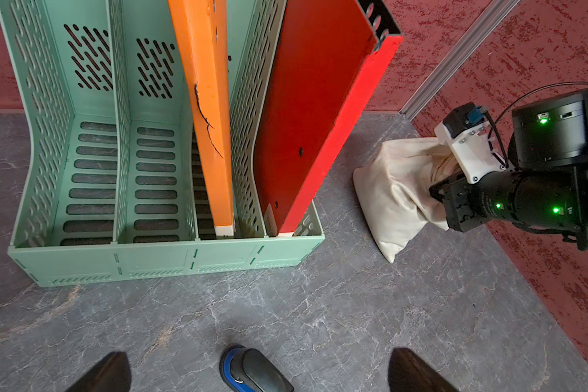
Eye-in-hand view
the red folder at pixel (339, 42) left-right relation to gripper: right
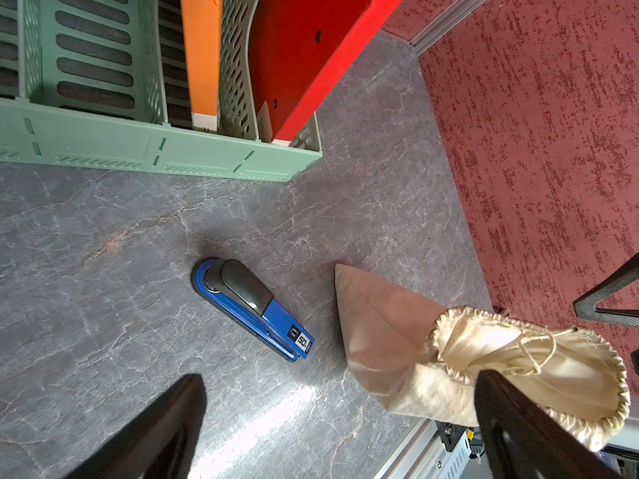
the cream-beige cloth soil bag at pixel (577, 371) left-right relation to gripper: right
